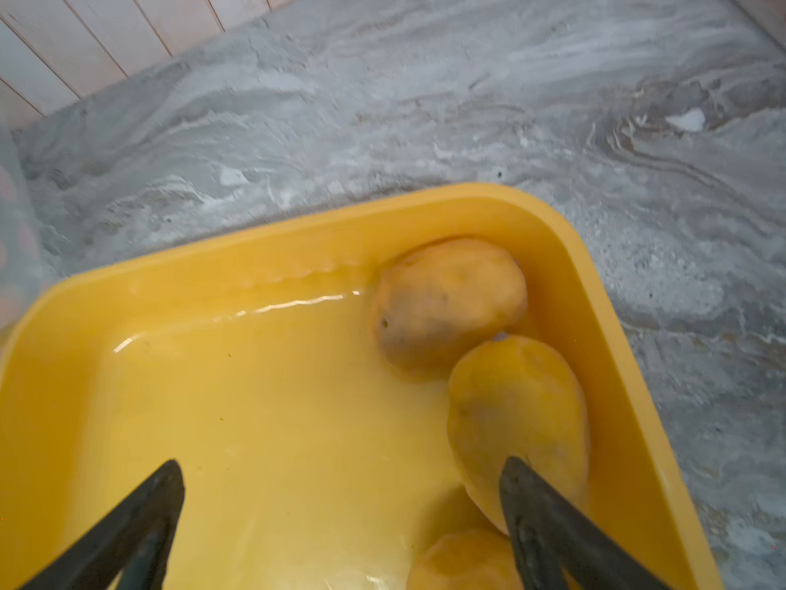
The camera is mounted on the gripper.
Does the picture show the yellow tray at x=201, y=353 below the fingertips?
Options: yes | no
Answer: no
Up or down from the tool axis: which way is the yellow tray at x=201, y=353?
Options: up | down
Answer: down
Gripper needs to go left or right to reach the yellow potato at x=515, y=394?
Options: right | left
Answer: right
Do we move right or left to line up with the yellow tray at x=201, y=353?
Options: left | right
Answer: left
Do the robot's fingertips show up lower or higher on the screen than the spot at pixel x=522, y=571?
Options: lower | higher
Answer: higher
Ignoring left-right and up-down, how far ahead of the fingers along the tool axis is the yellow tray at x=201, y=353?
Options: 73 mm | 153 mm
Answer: 153 mm
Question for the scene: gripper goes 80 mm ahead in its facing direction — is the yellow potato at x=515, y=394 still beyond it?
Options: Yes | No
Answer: No
